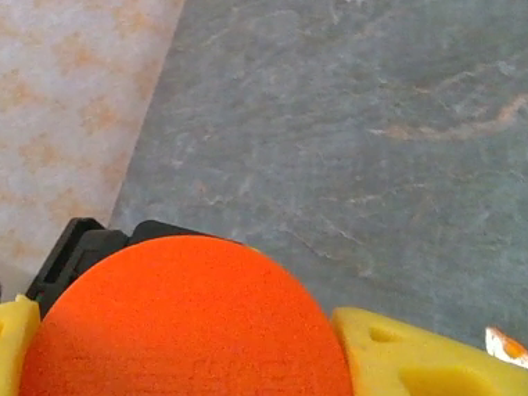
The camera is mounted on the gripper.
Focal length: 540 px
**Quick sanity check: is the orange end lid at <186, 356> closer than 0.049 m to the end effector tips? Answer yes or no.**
Yes.

